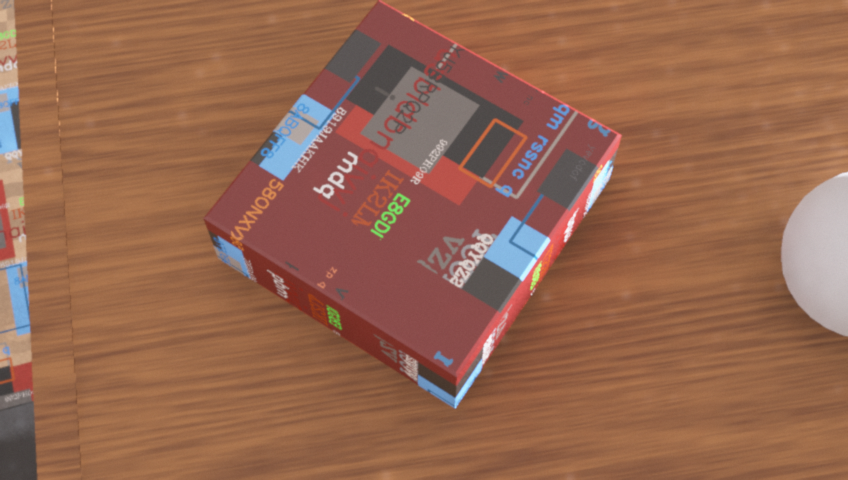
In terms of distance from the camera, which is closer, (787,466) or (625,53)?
(787,466)

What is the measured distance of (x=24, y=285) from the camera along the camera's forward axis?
1.82m

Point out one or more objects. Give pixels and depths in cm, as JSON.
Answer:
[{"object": "box", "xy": [413, 199], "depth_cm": 32.8}]

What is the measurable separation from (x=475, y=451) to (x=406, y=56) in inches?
4.14

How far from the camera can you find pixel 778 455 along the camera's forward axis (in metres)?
0.33

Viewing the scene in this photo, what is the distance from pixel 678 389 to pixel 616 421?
1.9 cm

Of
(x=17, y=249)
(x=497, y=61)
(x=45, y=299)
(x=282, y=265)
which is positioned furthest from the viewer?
(x=17, y=249)

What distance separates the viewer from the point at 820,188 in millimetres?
326

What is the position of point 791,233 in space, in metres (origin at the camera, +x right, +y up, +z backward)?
(0.092, 0.002, -0.325)

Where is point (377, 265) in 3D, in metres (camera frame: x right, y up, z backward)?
(-0.012, -0.006, -0.321)

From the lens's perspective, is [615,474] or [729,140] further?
[729,140]

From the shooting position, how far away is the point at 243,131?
368 mm

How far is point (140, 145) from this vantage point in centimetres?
36.6

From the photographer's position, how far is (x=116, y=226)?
1.167 ft

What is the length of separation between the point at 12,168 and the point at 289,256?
1.67 metres

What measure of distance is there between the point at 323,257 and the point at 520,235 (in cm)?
4.9

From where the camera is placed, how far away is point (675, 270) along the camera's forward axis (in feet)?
1.15

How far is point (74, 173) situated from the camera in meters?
0.36
